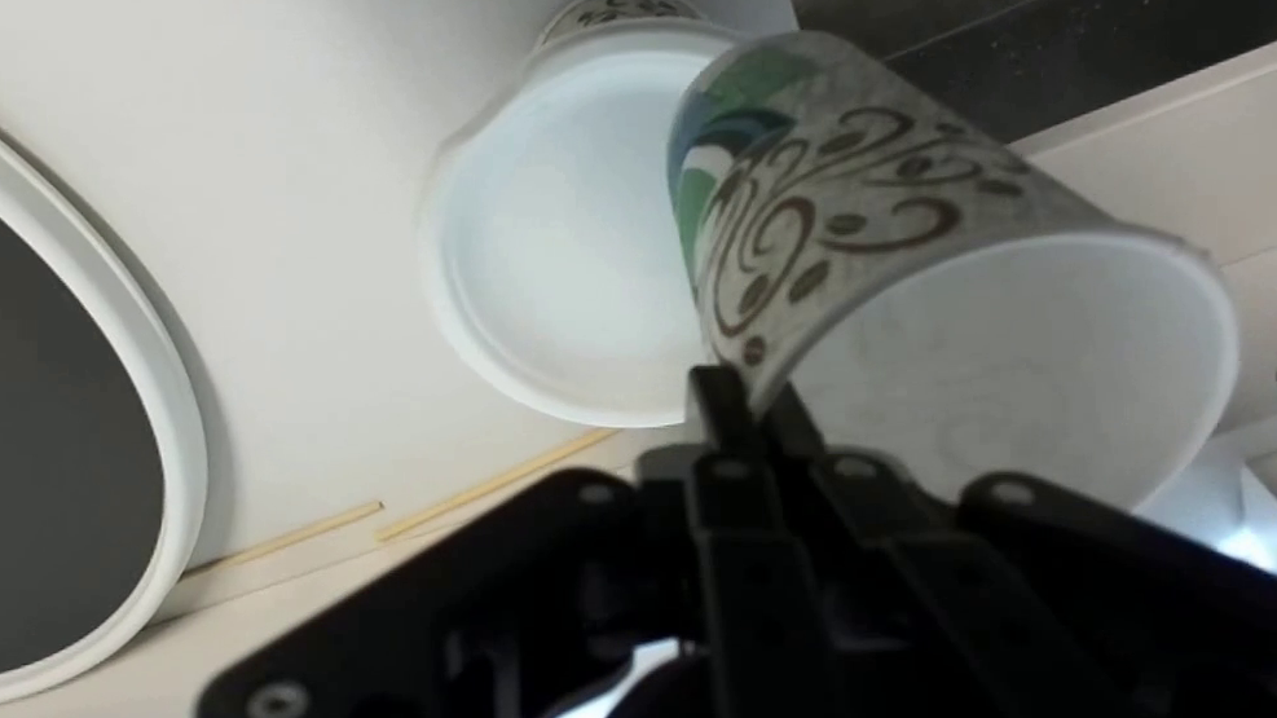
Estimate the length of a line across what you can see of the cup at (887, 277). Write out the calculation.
Actual size ~ 12.2 cm
Endpoints: (670, 148), (1191, 457)
Size in the image = sqrt((1191 - 670)**2 + (457 - 148)**2) = 606 px
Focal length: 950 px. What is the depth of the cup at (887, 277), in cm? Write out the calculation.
Distance from the camera = focal length * actual size / size in the image = 950 * 12.2 / 606 = 19.1 cm
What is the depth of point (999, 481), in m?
0.123
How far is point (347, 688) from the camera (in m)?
0.087
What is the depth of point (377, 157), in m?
0.429
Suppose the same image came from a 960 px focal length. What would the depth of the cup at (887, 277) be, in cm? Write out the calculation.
Distance from the camera = focal length * actual size / size in the image = 960 * 12.2 / 606 = 19.3 cm
